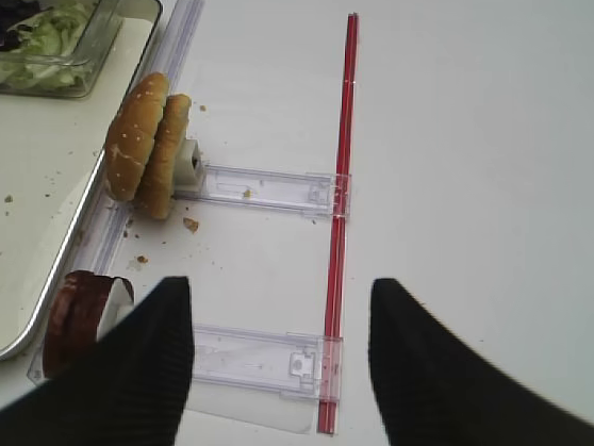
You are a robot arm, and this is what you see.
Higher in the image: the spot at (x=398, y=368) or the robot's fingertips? the robot's fingertips
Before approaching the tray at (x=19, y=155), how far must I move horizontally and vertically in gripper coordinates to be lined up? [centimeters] 20.6 left, 6.5 down
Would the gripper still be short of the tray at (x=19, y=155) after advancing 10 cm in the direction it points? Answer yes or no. yes
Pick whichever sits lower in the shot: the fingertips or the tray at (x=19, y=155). the fingertips
